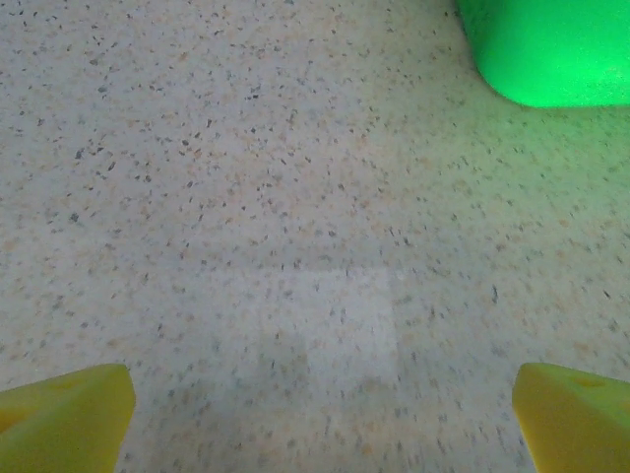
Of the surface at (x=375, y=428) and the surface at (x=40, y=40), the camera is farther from the surface at (x=40, y=40).
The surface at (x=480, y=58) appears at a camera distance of 204 mm.
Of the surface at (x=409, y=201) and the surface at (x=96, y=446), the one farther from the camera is the surface at (x=409, y=201).
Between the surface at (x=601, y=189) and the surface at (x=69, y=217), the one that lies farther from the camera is the surface at (x=601, y=189).
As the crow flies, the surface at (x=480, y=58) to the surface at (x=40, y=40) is 227 mm.
